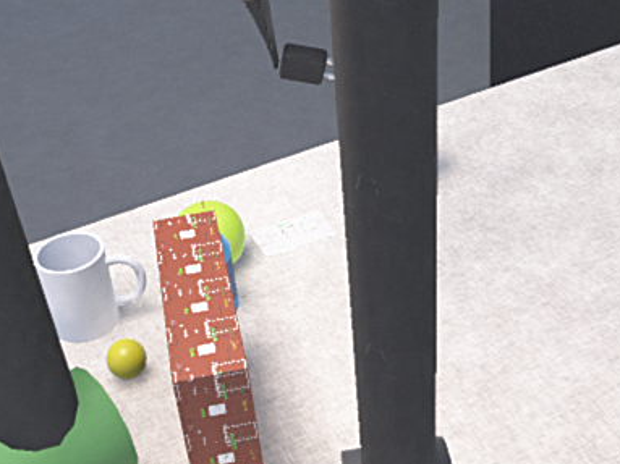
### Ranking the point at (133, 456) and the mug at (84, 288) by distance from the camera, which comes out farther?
the mug at (84, 288)

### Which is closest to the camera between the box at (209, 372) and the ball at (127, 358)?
the box

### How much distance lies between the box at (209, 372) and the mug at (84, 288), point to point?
about 31.1 centimetres

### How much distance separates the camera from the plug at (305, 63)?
about 106.8 centimetres

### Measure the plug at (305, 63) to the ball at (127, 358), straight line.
about 32.9 centimetres

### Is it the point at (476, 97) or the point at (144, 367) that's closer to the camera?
the point at (144, 367)

